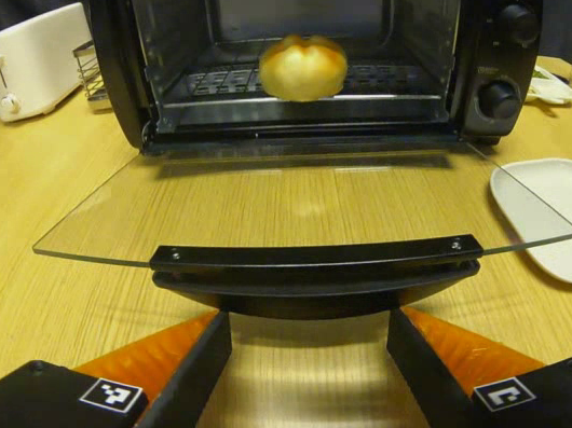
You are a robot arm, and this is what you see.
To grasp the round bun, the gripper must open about 0.06 m.
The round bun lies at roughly 0.23 m from the camera.
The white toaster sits 0.33 m from the camera.
